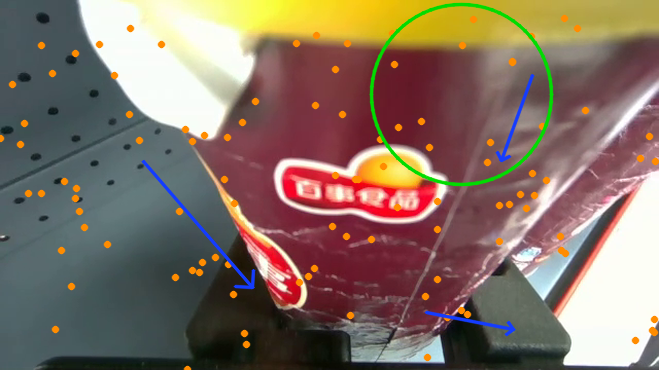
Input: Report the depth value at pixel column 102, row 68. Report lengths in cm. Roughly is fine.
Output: 20
